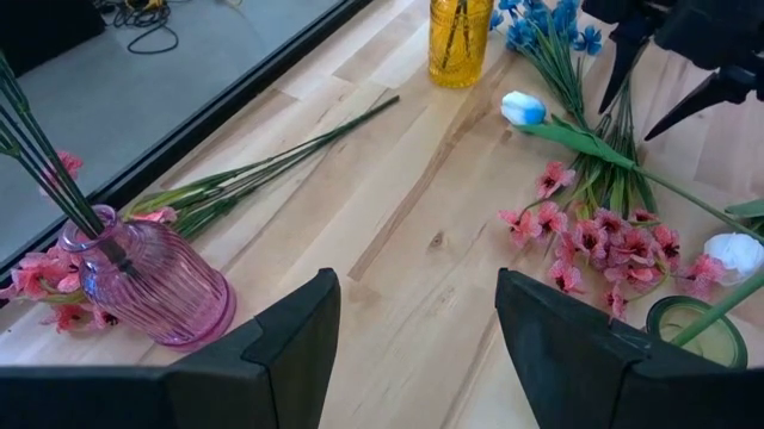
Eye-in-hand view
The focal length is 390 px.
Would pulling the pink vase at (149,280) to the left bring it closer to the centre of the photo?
no

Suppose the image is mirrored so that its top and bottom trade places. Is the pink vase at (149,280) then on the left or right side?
left

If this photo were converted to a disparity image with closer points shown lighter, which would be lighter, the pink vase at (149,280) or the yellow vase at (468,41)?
the pink vase

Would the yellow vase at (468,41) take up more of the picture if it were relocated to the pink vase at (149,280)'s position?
yes

